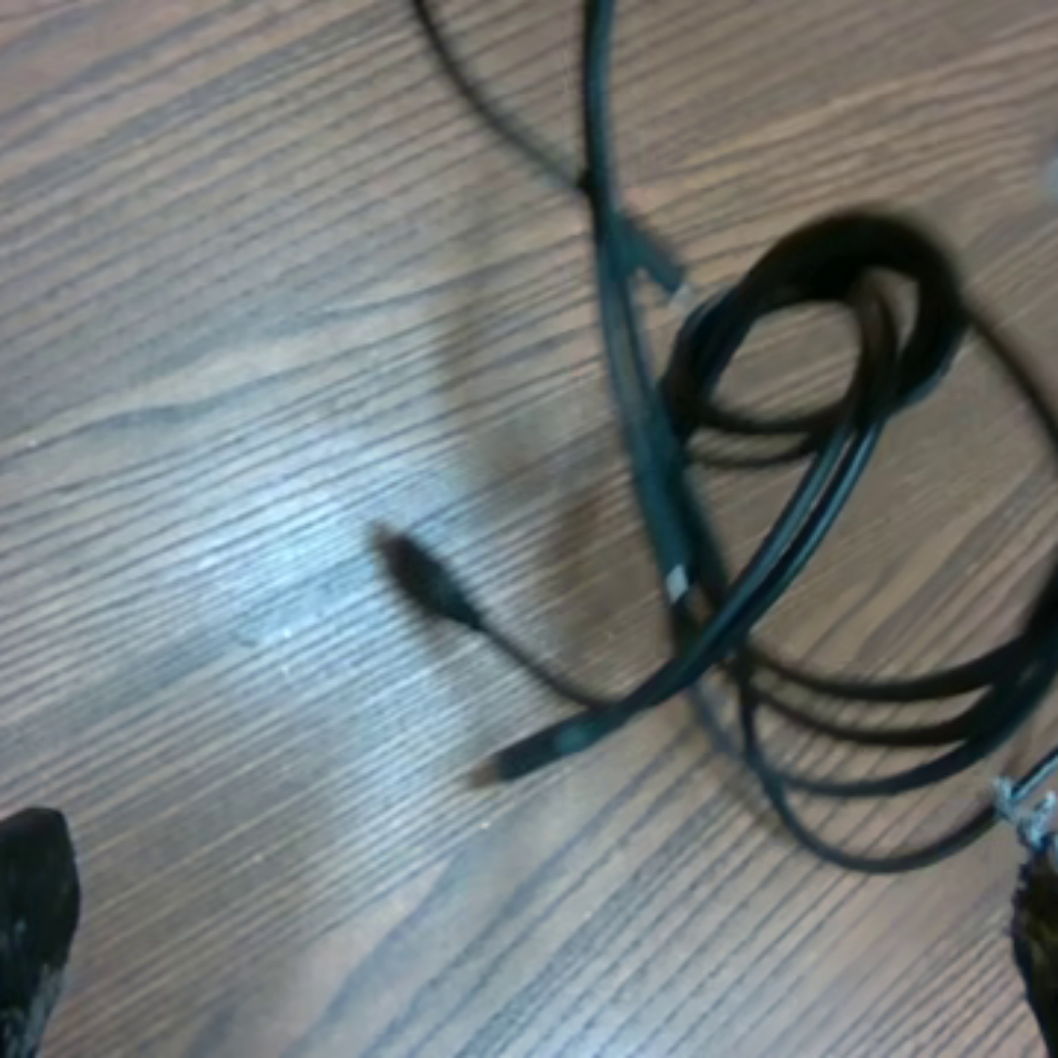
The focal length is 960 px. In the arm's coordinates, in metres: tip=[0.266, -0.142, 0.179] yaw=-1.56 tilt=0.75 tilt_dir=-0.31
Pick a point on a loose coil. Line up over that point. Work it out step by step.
Loose coil: at (797, 383)
Where the gripper would land: (371, 800)
Offset right in the picture ~ 0.144 m
Offset up in the picture ~ 0.145 m
Picture right, in the arm's axes = (cos(yaw), sin(yaw)) = (cos(-1.56), sin(-1.56)) = (0.011, -1.000)
Picture up, in the arm's axes = (-sin(yaw), cos(yaw)) = (1.000, 0.011)
Move = offset right * picture right + offset up * picture up = 0.144 * (0.011, -1.000) + 0.145 * (1.000, 0.011) = (0.147, -0.142) m
New position = tip + move = (0.266, -0.142) + (0.147, -0.142) = (0.413, -0.284) m
Distance to move = sqrt(0.147**2 + (-0.142)**2) = 0.204 m
Lined up before the move (within 0.02 m)? 0.204 >= 0.02, so no
